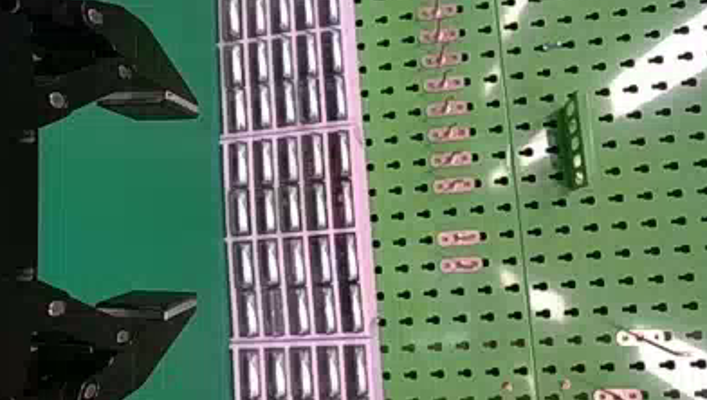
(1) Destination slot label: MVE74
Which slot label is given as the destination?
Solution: MVE74
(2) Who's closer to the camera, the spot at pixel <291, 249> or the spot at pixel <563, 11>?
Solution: spot at pixel <291, 249>
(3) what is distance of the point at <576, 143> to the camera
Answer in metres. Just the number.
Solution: 0.666
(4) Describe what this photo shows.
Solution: A black two-fingered gripper comes in from the left over a plain green surface. Beside it is a pink tray-like grid with rows of shiny, dark rectangular compartments or pieces. On the right is a green pegboard with keyhole-shaped slots, a column of small pinkish fittings and a green connector-like part.
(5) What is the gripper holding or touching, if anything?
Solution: Nothing, its jaws are open and empty
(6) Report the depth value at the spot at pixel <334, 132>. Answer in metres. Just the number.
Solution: 0.627
